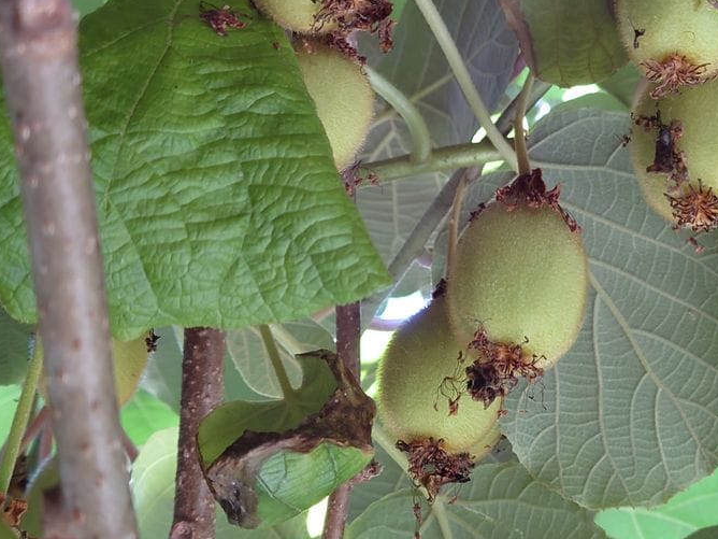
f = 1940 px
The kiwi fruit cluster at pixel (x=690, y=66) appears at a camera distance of 54 centimeters.
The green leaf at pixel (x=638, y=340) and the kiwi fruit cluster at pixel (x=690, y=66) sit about 12 centimeters from each other.
